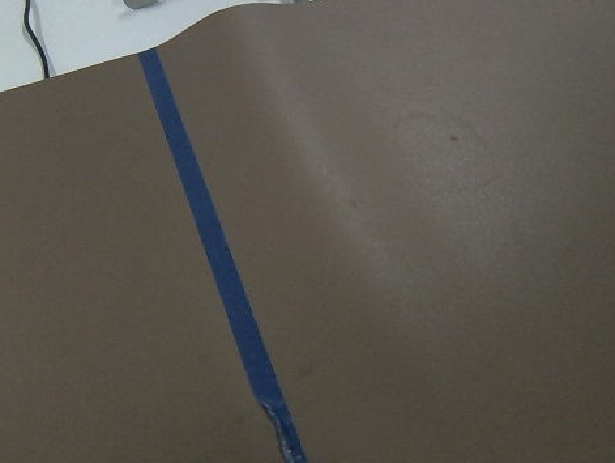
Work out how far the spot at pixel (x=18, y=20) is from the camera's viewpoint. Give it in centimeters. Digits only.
49.0

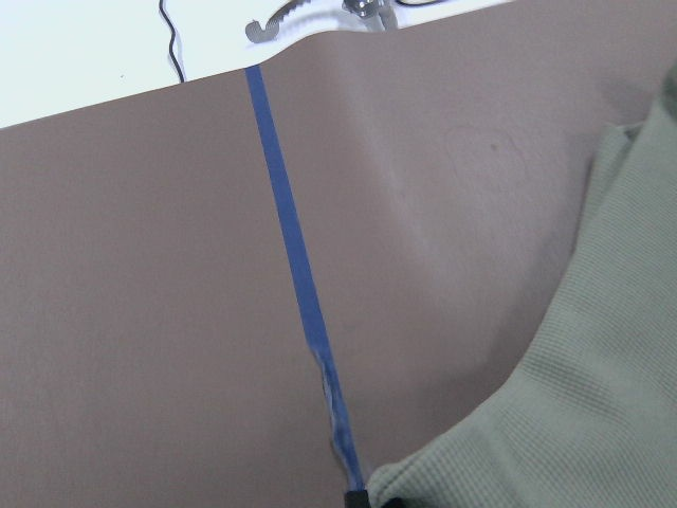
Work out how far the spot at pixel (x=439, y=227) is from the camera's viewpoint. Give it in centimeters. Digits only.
25.5

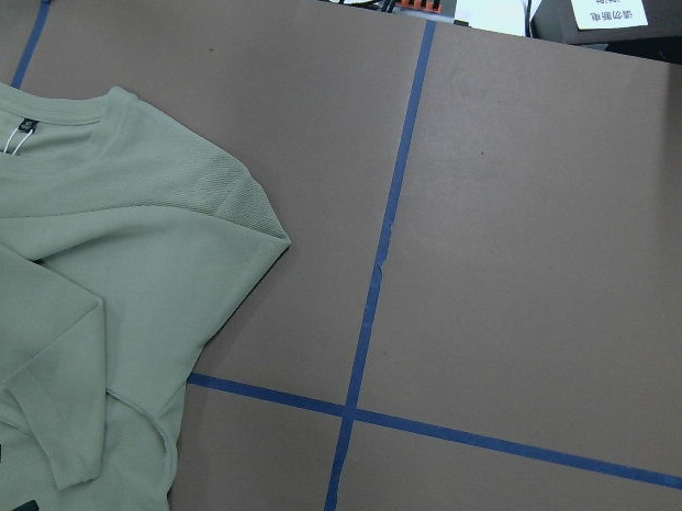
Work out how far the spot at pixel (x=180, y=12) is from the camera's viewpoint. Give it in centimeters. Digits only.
53.0

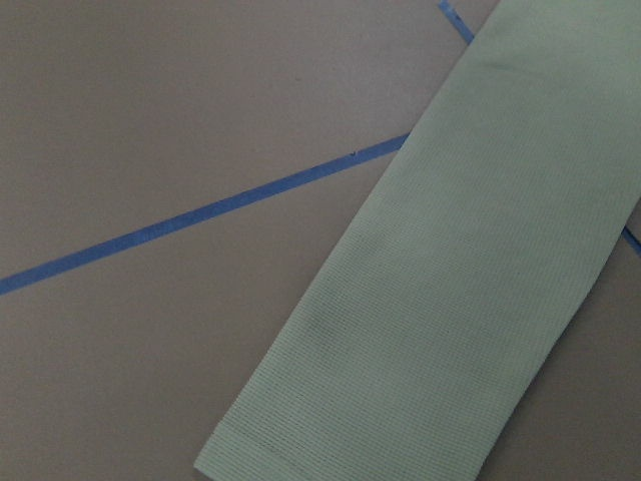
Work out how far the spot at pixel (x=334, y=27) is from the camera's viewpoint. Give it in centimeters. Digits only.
36.8

